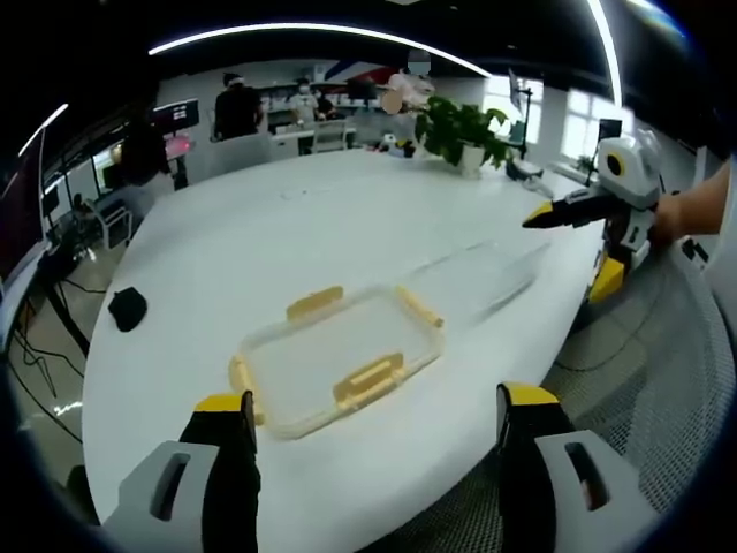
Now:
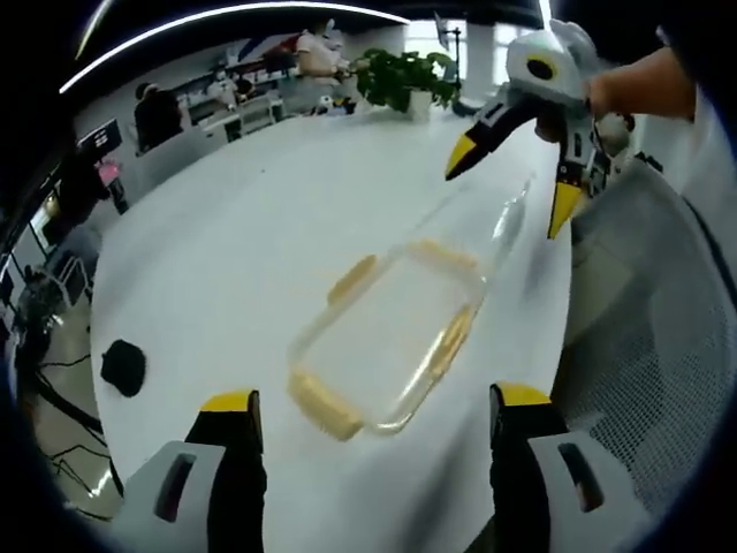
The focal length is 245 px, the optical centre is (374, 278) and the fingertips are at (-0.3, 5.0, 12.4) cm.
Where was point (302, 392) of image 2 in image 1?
[233, 373]
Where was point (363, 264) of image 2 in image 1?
[327, 292]
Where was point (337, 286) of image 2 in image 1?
[298, 304]
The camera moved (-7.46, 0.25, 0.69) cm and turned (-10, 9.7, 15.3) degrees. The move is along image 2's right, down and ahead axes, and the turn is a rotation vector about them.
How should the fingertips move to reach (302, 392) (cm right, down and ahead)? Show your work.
Same point in image 1: (233, 373)
Lens distortion: too large to triangulate
Depth: about 16.2 cm
Right of the camera: about -5.4 cm
Down from the camera: about 8.4 cm
Offset = (right, down, depth) - fingertips = (-5.4, 8.4, 16.2) - (-0.3, 5.0, 12.4) = (-5.1, 3.4, 3.8) cm
Is that point where the fingertips would close? no
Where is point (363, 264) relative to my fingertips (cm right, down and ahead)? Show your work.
Same point in image 1: (327, 292)
Lens distortion: small
Corrected for the turn = (327, 292) rotated by (10, -9.7, -15.3) degrees = (282, 267)
Disparity in x = 282 - 363 = -81 px
Pixels from centre = 282 - 374 = -92 px
Depth = (focal length * move right - pixels from centre * move ahead) / disparity = (245 * (-7.46) - (-92) * 0.69) / (-81) = (-1827.7 - (-63.48)) / (-81) = -1764.22 / (-81) = 21.8 cm
Right of the camera = (x - centre x) * depth / focal length = (363 - 374) * 21.8 / 245 = -1.0 cm
Down from the camera = (y - centre y) * depth / focal length = (264 - 278) * 21.8 / 245 = -1.2 cm
Offset = (right, down, depth) - fingertips = (-1.0, -1.2, 21.8) - (-0.3, 5.0, 12.4) = (-0.7, -6.2, 9.4) cm
Is that point where the fingertips would close? no
